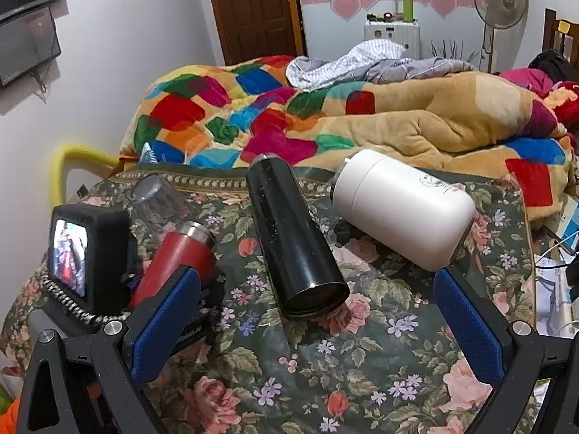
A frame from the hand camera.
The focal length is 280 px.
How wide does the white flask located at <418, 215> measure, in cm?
about 7.7 cm
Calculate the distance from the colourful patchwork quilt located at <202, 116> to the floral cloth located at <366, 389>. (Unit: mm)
about 754 mm
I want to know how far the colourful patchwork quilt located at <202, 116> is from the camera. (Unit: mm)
about 727 mm
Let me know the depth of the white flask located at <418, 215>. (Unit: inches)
about 8.7 in
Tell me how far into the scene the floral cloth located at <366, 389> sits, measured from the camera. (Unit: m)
about 0.182 m
